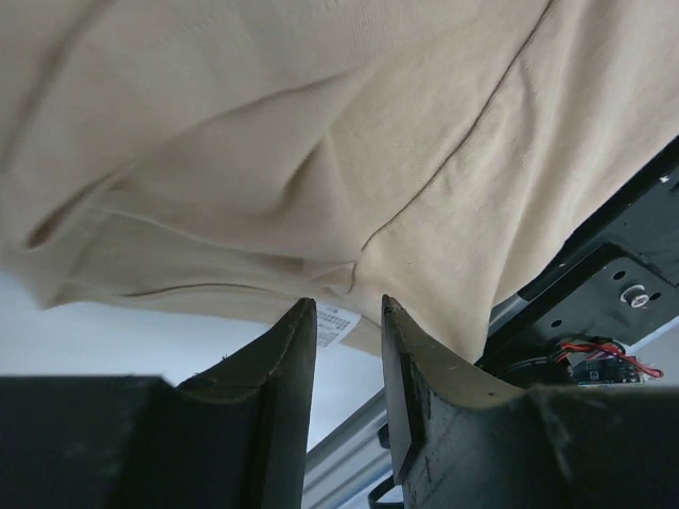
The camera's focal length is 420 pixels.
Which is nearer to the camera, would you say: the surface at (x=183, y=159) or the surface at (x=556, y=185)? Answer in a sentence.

The surface at (x=183, y=159) sits closer.

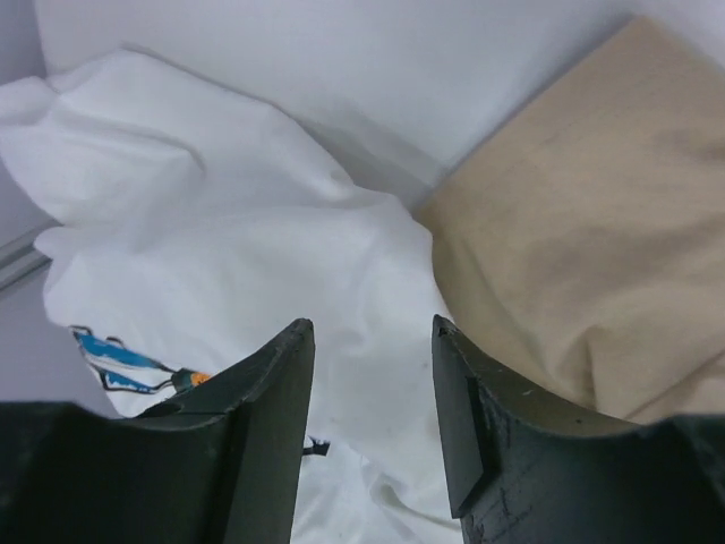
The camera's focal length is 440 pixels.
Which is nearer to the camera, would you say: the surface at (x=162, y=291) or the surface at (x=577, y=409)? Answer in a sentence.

The surface at (x=577, y=409) sits closer.

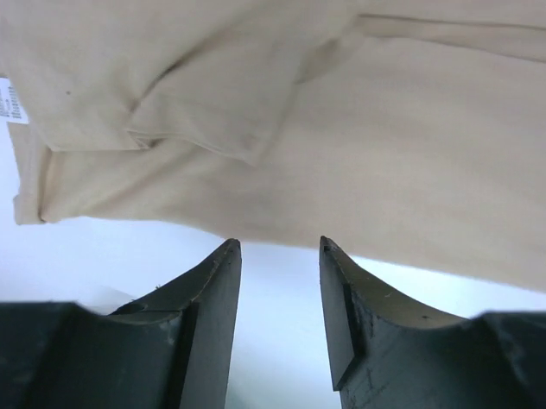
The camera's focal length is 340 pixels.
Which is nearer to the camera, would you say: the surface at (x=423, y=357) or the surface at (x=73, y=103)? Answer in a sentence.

The surface at (x=423, y=357) sits closer.

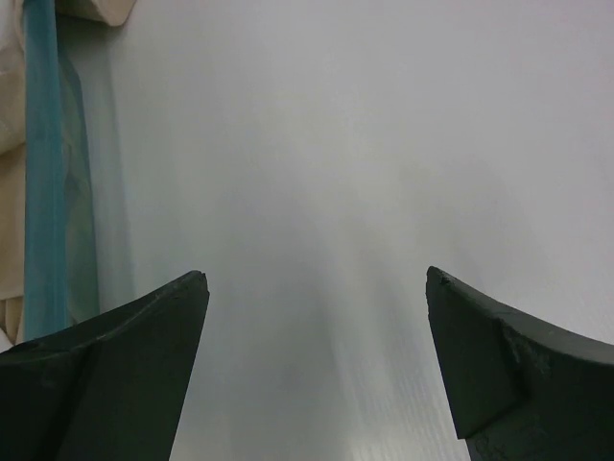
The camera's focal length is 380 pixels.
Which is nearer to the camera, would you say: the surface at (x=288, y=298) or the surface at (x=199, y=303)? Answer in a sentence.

The surface at (x=199, y=303) sits closer.

